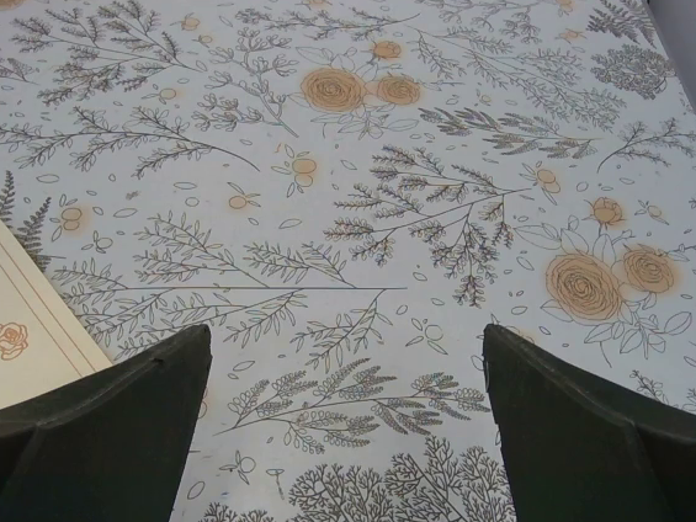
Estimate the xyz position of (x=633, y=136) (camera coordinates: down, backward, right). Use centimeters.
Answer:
(-7.9, -30.6, 18.2)

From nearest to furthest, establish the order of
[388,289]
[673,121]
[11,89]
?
[388,289], [11,89], [673,121]

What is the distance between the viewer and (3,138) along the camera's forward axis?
25.1cm

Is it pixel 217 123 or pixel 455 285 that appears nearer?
pixel 455 285

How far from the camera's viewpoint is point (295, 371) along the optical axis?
7.99 inches

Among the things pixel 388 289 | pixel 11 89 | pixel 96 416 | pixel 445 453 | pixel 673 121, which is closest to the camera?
pixel 96 416

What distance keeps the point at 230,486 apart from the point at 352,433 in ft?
0.165

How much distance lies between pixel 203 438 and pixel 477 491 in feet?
0.356

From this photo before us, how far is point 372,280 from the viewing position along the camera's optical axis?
0.230 metres

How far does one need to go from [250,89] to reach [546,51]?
0.691 feet

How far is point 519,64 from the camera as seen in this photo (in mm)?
332

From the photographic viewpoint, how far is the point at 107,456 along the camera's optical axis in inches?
3.40

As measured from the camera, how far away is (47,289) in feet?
0.683

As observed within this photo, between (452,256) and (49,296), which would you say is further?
(452,256)

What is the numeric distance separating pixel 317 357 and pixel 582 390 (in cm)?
12.8

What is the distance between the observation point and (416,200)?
25.9cm

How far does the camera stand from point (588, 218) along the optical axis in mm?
266

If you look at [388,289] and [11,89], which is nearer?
[388,289]

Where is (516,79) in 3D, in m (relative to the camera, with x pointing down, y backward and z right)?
(-0.121, -0.323, 0.112)

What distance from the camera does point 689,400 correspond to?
0.706 feet

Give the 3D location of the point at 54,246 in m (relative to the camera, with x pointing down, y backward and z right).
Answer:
(-0.006, -0.221, -0.135)

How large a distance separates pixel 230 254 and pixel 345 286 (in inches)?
2.21

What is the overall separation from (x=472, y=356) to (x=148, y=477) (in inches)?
5.89
